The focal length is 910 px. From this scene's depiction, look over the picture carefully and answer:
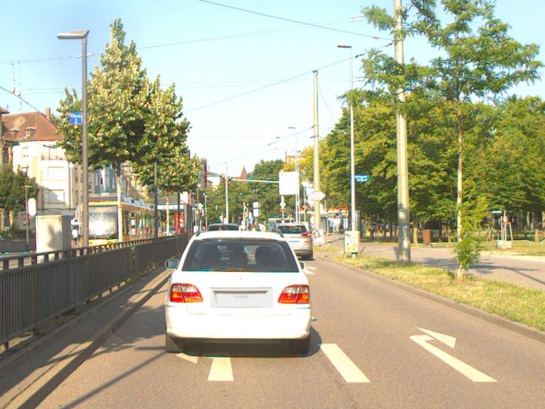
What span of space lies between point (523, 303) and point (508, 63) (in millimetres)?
6374

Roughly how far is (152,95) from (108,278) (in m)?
8.38

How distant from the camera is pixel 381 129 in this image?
58.5 meters

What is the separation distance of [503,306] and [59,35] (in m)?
8.88

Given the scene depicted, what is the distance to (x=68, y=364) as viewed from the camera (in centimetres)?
957

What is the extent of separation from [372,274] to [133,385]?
19.1m

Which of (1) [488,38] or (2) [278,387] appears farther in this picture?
(1) [488,38]

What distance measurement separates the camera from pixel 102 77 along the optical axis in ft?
79.6

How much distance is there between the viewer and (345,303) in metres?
18.2

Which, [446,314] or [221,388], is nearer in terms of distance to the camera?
[221,388]

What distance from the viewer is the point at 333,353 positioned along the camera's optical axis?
11139mm

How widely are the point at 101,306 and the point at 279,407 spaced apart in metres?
7.80

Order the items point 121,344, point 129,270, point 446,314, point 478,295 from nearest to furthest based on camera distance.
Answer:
point 121,344
point 446,314
point 478,295
point 129,270

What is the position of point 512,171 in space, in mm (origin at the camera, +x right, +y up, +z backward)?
(15636, 2059, -59824)

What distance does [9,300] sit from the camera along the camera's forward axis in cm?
952

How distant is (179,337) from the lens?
998 centimetres

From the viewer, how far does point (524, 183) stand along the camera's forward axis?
6237cm

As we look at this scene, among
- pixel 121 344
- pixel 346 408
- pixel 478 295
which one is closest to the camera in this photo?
pixel 346 408

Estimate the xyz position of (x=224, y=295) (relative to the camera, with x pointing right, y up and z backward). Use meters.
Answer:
(-0.54, -0.96, -10.14)

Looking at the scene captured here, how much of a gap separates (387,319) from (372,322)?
26.5 inches

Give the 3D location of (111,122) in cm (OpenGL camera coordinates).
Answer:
(-451, 219, -2535)

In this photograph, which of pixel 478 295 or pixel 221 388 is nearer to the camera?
pixel 221 388

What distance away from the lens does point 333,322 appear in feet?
48.8
